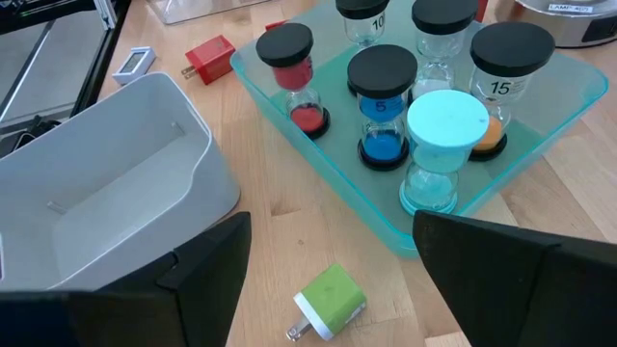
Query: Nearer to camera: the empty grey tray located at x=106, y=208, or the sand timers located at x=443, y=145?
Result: The sand timers is closer to the camera.
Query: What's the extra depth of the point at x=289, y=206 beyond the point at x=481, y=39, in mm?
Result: That's about 76 millimetres.
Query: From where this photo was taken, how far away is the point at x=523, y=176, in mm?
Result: Approximately 254 millimetres.
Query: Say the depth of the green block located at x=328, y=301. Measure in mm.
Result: 200 millimetres or so.
